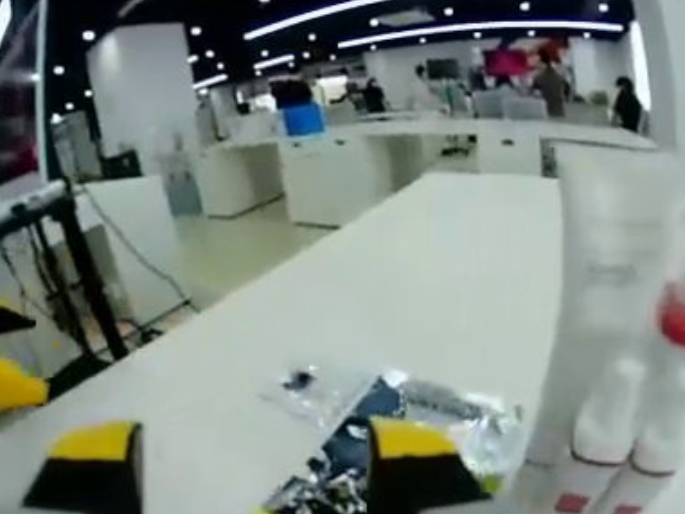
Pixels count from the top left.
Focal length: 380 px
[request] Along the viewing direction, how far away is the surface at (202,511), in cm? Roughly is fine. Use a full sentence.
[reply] The range from the camera to the surface at (202,511) is 19 cm.
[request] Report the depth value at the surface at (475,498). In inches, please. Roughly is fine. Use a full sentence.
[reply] Along the camera's viewing axis, the surface at (475,498) is 3 in out.
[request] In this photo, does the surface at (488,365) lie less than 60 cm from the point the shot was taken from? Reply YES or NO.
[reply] YES
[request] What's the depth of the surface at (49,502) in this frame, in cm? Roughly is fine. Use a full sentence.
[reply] The z-distance from the camera to the surface at (49,502) is 5 cm.
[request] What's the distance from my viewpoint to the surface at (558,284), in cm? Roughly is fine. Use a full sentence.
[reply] The surface at (558,284) is at a depth of 41 cm.
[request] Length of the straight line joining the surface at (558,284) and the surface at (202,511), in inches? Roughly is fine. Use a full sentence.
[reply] The surface at (202,511) lies at a distance from the surface at (558,284) of about 17 in.
